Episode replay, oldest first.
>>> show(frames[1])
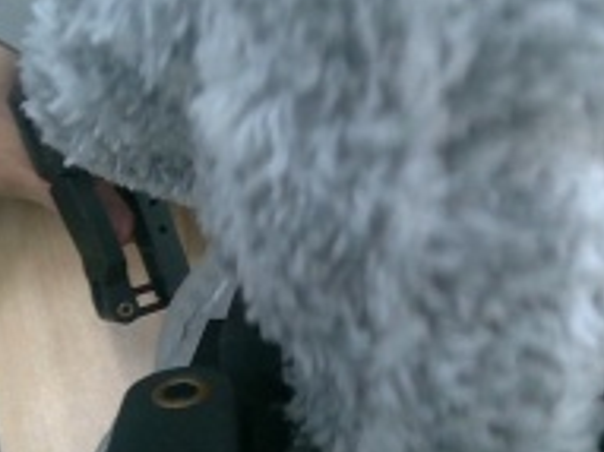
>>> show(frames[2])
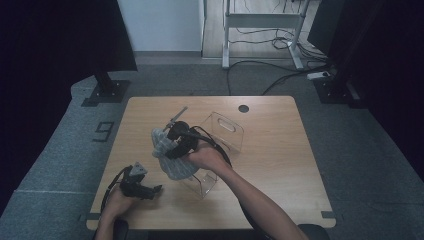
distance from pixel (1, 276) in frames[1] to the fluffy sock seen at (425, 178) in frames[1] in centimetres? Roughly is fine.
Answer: I get 30 cm.
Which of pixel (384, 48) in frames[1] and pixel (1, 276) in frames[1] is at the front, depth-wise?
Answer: Looks like pixel (384, 48) in frames[1].
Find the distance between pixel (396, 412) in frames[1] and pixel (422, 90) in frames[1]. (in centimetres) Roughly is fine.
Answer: Approximately 3 cm.
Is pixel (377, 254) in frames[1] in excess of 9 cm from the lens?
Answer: No
